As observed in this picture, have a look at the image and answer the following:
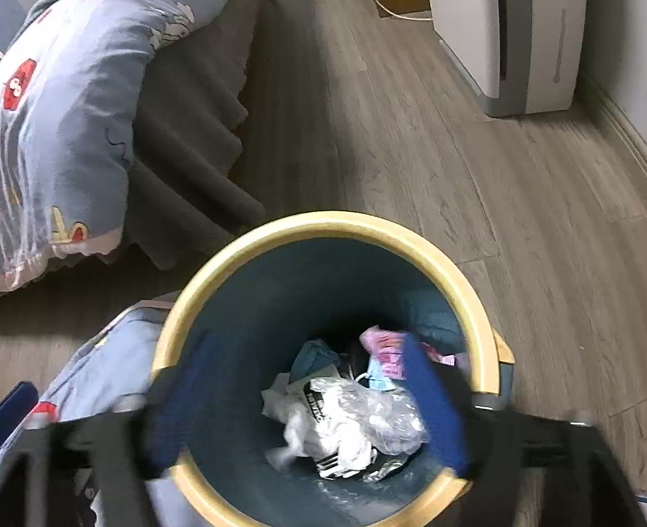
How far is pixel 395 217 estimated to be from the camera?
567 mm

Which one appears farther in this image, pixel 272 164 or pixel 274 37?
pixel 274 37

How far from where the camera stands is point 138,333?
0.309 m

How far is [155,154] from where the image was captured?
0.370 meters

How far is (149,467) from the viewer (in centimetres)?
6.5

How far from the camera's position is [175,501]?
21.6 cm

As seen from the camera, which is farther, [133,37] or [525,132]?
[525,132]

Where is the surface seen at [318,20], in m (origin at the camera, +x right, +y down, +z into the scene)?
(-0.008, -0.944, 1.068)

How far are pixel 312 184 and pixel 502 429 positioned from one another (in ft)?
2.037

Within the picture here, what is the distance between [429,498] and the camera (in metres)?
0.157

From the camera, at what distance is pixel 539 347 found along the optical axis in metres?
0.402

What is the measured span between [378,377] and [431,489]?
194mm

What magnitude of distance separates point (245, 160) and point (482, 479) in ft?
2.570

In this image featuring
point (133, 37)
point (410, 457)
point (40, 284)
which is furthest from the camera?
point (40, 284)

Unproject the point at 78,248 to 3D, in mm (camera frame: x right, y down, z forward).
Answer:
(-230, -13, 258)

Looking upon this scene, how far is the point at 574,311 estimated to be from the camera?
40.4cm

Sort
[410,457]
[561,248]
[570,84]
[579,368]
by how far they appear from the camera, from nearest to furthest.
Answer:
[410,457], [579,368], [561,248], [570,84]

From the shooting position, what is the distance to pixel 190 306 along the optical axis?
272 millimetres

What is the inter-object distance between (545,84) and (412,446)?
69.8 centimetres

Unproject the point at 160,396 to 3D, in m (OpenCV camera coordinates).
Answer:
(-0.046, 0.039, 0.084)

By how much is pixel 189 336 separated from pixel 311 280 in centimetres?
12.6

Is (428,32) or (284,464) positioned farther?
(428,32)

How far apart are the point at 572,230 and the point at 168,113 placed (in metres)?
0.649
